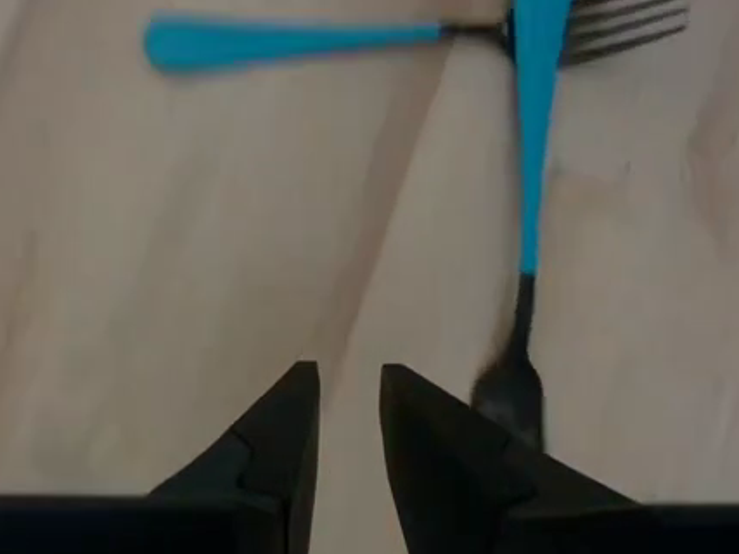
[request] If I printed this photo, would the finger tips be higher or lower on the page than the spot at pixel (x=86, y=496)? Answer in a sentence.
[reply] The finger tips are higher in the photo.
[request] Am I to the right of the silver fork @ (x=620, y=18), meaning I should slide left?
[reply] no
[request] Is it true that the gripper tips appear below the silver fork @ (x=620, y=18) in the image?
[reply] Yes.
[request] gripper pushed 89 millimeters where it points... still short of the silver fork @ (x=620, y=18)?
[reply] yes
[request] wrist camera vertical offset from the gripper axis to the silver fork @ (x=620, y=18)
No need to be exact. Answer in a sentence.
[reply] Offset is 82 millimeters up.
